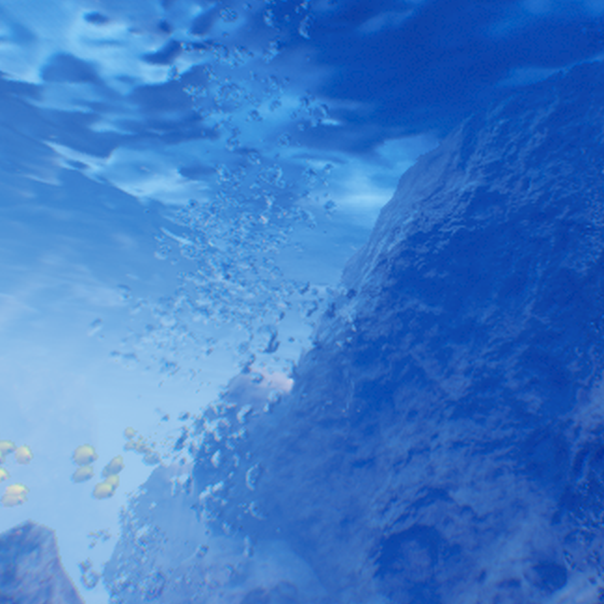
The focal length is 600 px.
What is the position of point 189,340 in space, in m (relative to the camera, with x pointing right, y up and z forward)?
(-5.51, -1.75, 33.36)

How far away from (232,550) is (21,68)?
34.0 ft

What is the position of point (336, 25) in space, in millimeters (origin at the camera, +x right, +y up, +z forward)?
(571, 4489, 9238)

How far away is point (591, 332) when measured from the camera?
904 centimetres

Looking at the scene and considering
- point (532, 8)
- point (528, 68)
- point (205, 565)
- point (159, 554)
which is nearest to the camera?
point (532, 8)

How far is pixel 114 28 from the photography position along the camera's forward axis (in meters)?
10.2

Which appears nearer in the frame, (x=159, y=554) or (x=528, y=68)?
(x=528, y=68)

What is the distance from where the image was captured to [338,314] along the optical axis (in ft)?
41.4

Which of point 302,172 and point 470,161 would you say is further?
point 302,172

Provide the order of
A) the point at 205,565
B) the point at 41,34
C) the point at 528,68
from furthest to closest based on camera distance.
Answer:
1. the point at 205,565
2. the point at 41,34
3. the point at 528,68

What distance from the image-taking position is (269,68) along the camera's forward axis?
1057 centimetres

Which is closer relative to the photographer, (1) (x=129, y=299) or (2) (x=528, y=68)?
(2) (x=528, y=68)

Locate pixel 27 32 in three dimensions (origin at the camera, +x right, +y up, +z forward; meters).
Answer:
(-4.54, 4.63, 10.68)

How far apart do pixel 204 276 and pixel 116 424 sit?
69470 mm

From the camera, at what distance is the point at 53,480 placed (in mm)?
42608

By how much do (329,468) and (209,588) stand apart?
3150 millimetres

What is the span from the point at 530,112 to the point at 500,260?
2728 millimetres

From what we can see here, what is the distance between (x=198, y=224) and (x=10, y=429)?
1135 inches

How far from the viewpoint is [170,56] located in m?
10.7

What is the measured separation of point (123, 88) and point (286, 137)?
320 cm

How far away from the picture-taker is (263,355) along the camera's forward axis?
35.7 metres

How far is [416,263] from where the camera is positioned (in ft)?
37.2

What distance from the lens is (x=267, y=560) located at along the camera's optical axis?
13.1m
